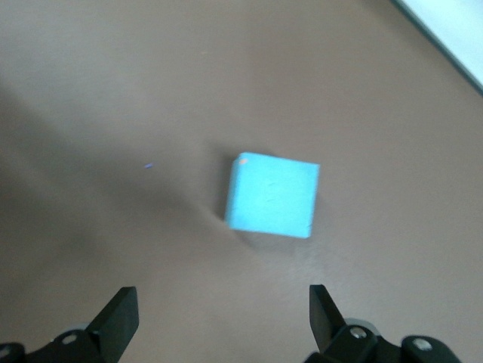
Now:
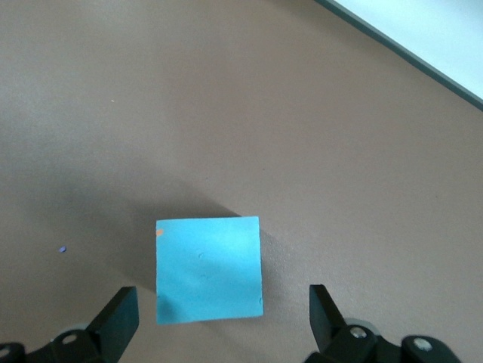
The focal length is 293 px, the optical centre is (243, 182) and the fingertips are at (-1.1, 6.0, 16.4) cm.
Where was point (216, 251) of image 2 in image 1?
[283, 184]
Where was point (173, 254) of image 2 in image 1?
[251, 180]
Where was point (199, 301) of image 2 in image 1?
[263, 217]
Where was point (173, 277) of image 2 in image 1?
[247, 196]
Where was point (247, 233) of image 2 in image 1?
[308, 176]
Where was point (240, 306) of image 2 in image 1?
[292, 228]
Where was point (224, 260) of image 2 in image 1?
[287, 192]
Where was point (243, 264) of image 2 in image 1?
[300, 198]
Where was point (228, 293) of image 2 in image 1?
[285, 216]
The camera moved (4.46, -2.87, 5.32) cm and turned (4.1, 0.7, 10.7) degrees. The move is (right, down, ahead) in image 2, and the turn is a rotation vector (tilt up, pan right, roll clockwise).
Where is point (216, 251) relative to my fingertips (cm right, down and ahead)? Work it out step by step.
Match in image 1: (283, 184)
Lens distortion: small
Corrected for the turn = (283, 184) rotated by (-4.1, -0.7, -10.7) degrees = (281, 198)
Disparity in x = 281 − 216 = 65 px
Pixels from centre = 281 − 243 = 38 px
Depth = (focal length × move right − pixels from centre × move ahead) ÷ disparity = (293 × 4.46 − 38 × 5.32) ÷ 65 = (1306.78 − 202.16) ÷ 65 = 1104.62 ÷ 65 = 17.0 cm
Right of the camera = (x − centre x) × depth ÷ focal length = (216 − 243) × 17.0 ÷ 293 = -1.6 cm
Down from the camera = (y − centre y) × depth ÷ focal length = (251 − 182) × 17.0 ÷ 293 = 4.0 cm
Offset = (right, down, depth) − fingertips = (-1.6, 4.0, 17.0) − (-1.1, 6.0, 16.4) = (-0.5, -2.0, 0.6) cm
Between the fingers? no
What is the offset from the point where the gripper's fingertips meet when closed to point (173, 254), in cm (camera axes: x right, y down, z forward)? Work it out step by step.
Match in image 1: (251, 180)
Lens distortion: small
Corrected for the turn = (251, 180) rotated by (-4.1, -0.7, -10.7) degrees = (249, 200)
Disparity in x = 249 − 173 = 76 px
Pixels from centre = 249 − 243 = 6 px
Depth = (focal length × move right − pixels from centre × move ahead) ÷ disparity = (293 × 4.46 − 6 × 5.32) ÷ 76 = (1306.78 − 31.92) ÷ 76 = 1274.86 ÷ 76 = 16.8 cm
Right of the camera = (x − centre x) × depth ÷ focal length = (173 − 243) × 16.8 ÷ 293 = -4.0 cm
Down from the camera = (y − centre y) × depth ÷ focal length = (254 − 182) × 16.8 ÷ 293 = 4.1 cm
Offset = (right, down, depth) − fingertips = (-4.0, 4.1, 16.8) − (-1.1, 6.0, 16.4) = (-2.9, -1.9, 0.4) cm
Between the fingers? no
